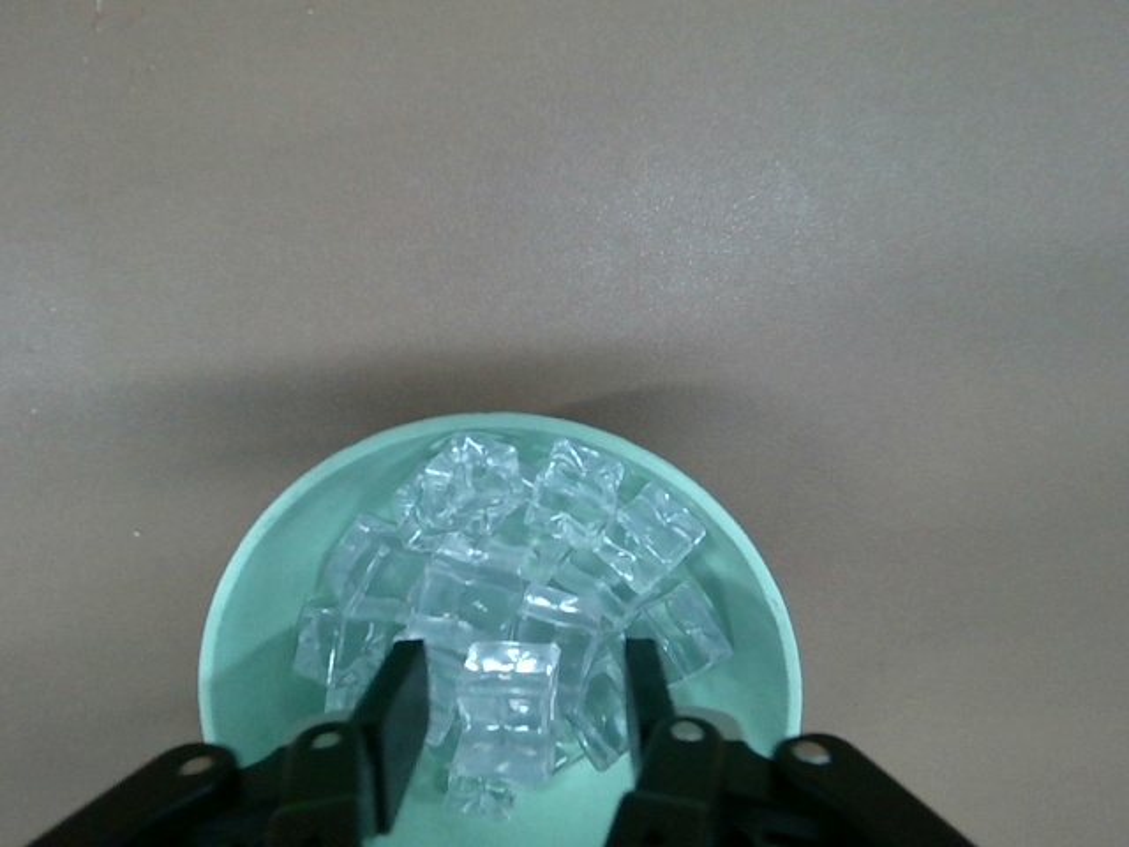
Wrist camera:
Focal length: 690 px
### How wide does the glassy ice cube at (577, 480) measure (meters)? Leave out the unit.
0.023

